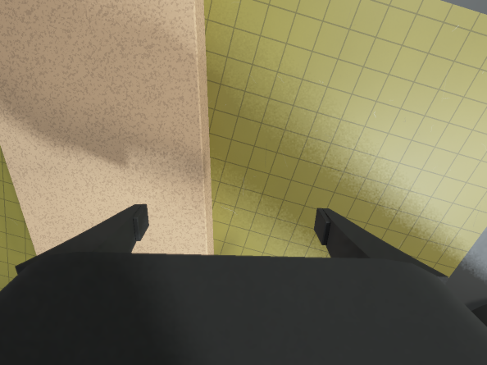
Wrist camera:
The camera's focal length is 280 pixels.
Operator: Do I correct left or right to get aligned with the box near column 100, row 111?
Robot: Left
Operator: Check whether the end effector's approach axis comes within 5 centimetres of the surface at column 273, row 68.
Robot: No
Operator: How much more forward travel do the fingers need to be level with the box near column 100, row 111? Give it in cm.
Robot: Around 4.3 centimetres
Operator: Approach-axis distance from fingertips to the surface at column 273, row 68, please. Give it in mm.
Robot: Around 68 millimetres
